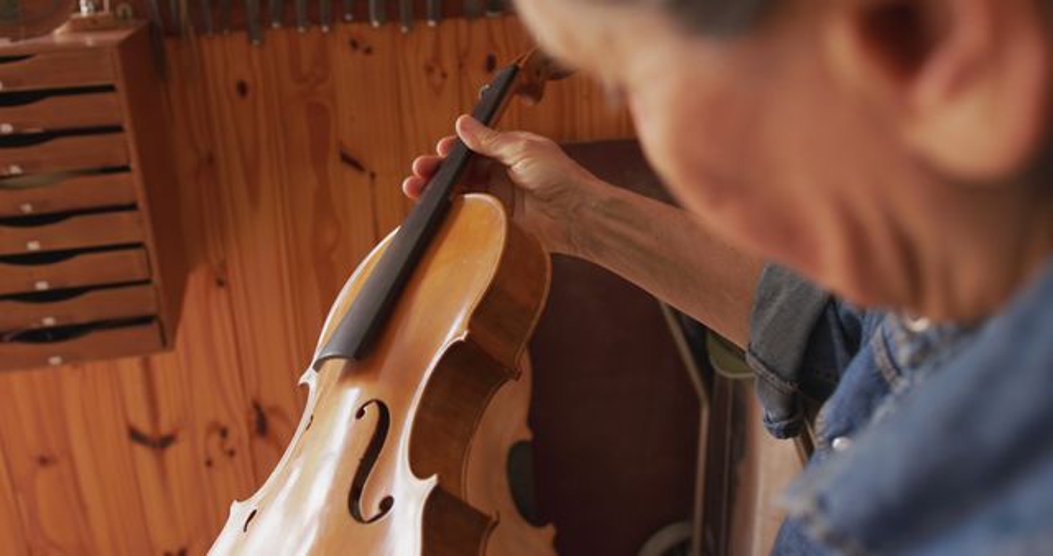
**Question:** Find the distance between the violin f-hole near (369,464) and the camera.
**Answer:** 97.1 cm

**Question:** Compute the norm of the vector from the violin neck near (410,237) to the violin f-hole near (369,464).
**Answer:** 17.0 cm

**Question:** Estimate which is larger: the violin f-hole near (369,464) or the violin neck.
**Answer:** the violin neck

